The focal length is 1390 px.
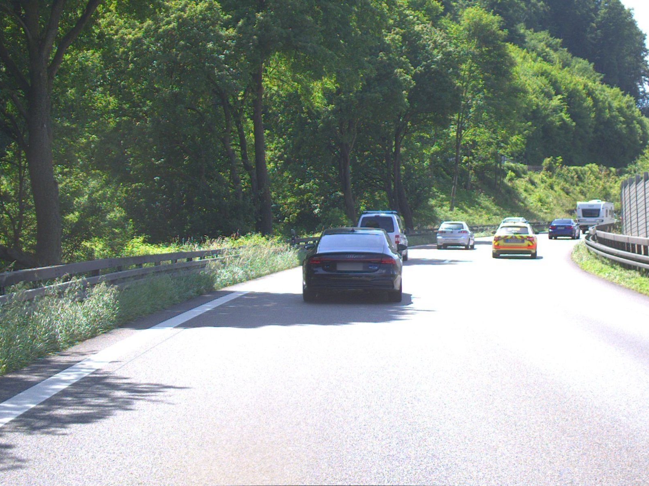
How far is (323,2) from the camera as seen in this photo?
55393 millimetres

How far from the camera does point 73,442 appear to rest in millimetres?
9517

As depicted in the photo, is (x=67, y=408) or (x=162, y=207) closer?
(x=67, y=408)

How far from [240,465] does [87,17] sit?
25525mm

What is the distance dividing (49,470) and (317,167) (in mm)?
70386

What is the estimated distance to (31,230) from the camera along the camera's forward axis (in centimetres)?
3398

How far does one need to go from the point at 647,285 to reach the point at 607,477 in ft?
82.8

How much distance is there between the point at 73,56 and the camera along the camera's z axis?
30.0 metres

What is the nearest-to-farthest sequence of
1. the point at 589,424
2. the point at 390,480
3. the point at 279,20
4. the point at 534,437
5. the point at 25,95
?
1. the point at 390,480
2. the point at 534,437
3. the point at 589,424
4. the point at 25,95
5. the point at 279,20

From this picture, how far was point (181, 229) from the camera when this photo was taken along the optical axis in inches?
2143

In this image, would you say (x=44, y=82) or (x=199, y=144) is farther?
(x=199, y=144)

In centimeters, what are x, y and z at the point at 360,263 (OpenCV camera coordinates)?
(64, 35, 2484)

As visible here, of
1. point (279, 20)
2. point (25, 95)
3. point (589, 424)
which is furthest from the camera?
point (279, 20)

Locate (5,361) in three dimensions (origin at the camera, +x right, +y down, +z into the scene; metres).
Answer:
(-3.05, 1.12, 13.29)

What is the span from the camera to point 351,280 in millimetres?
24833

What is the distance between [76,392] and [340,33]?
147 ft

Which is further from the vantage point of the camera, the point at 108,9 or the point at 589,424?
the point at 108,9

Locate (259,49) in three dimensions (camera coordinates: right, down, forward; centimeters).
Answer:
(-245, -724, 5217)

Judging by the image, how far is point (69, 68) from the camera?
30007 millimetres

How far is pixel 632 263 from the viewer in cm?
4279

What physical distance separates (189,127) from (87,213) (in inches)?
733

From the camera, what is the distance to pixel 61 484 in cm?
804

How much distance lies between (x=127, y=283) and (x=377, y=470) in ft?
49.0
